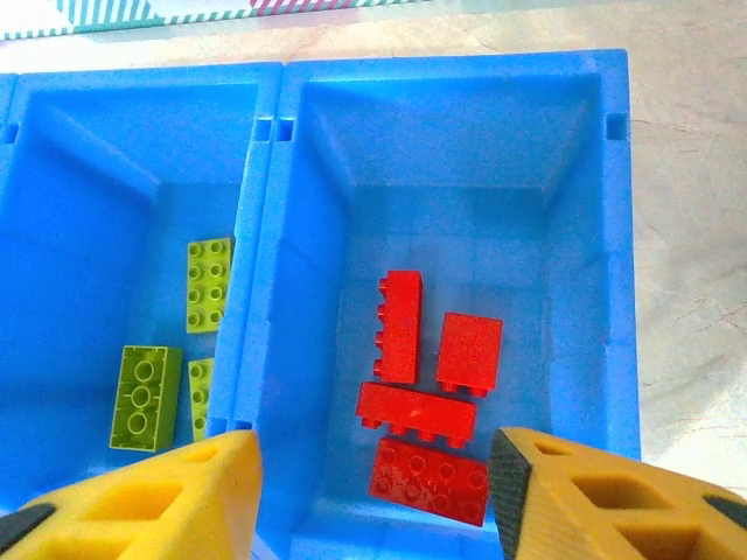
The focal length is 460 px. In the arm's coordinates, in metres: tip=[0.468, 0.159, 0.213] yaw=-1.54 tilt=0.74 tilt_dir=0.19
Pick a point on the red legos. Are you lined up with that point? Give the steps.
Red legos: at (426, 403)
Spot straight below the gripper: (417, 425)
Offset right in the picture ≈ 0.006 m
Offset up in the picture ≈ 0.011 m
Picture right, in the arm's axes = (cos(yaw), sin(yaw)) = (cos(-1.54), sin(-1.54)) = (0.031, -1.000)
Picture up, in the arm's axes = (-sin(yaw), cos(yaw)) = (1.000, 0.031)
Move = offset right × picture right + offset up × picture up = 0.006 × (0.031, -1.000) + 0.011 × (1.000, 0.031) = (0.011, -0.006) m
New position = tip + move = (0.468, 0.159) + (0.011, -0.006) = (0.479, 0.153) m
Distance to move = √(0.011² + (-0.006)²) = 0.013 m
Lined up (within 0.02 m)? 0.013 < 0.02, so yes
